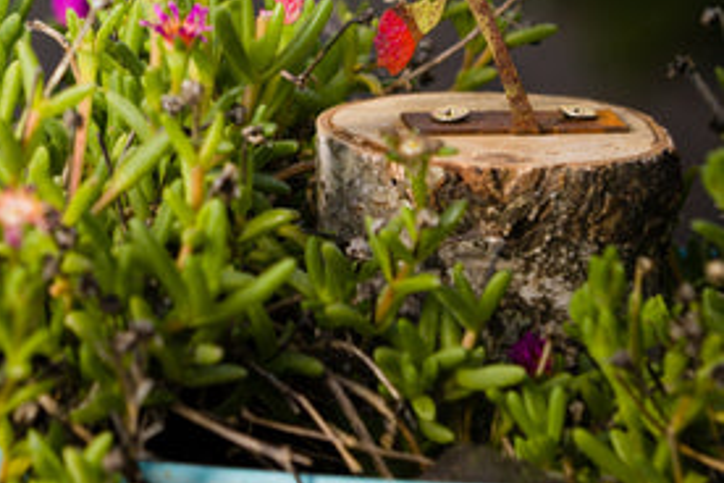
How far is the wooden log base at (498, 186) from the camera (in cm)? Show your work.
Endpoints: (316, 183), (679, 220)
Actual span ≈ 7.8 cm
Apparent span = √((679 - 316)² + (220 - 183)²) = 365 px
Focal length ≈ 6400 px
Distance = focal length · actual span / apparent span = 6400 · 7.8 / 365 = 136.8 cm
